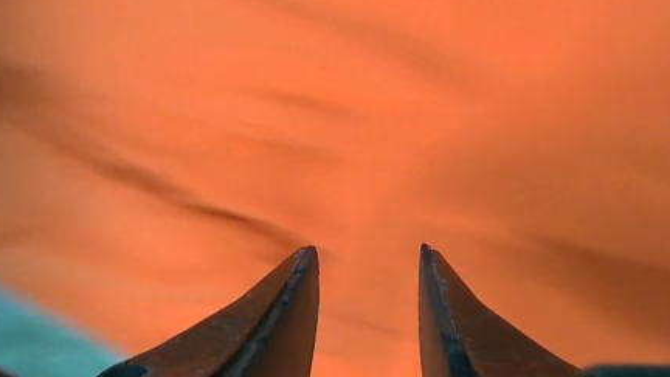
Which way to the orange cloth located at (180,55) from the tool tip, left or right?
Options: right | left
left

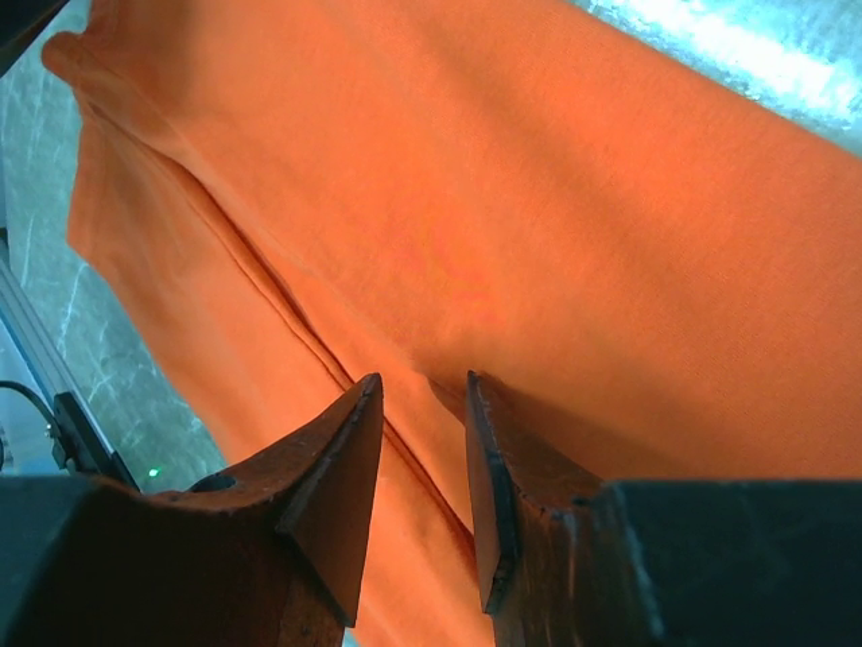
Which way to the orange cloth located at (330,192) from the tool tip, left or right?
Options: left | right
left

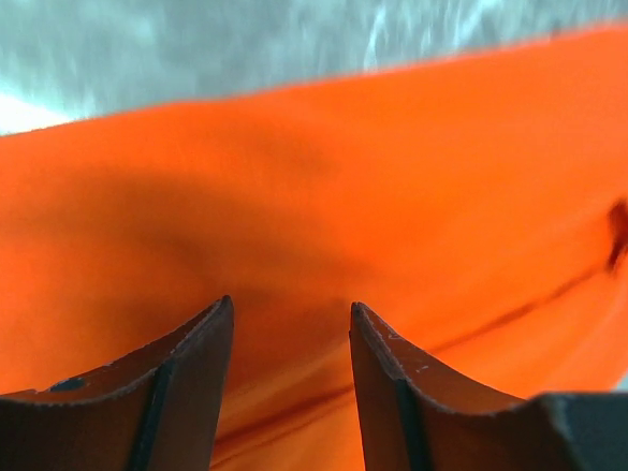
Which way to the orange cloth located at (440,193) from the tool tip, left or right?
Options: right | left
right

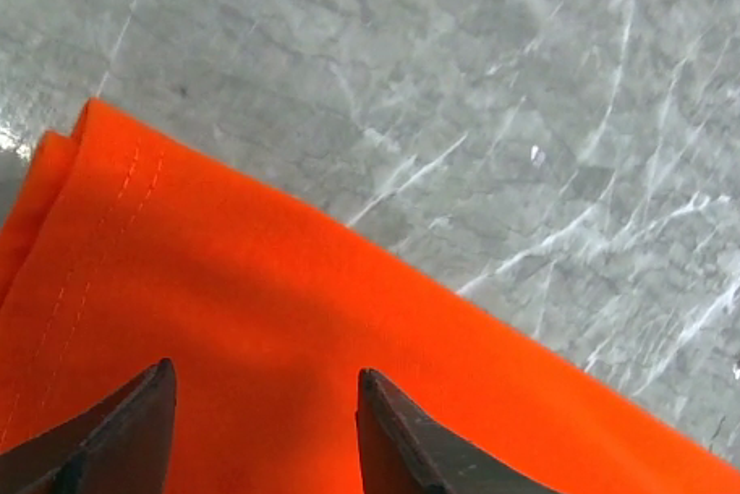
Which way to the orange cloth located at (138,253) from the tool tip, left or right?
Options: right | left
left

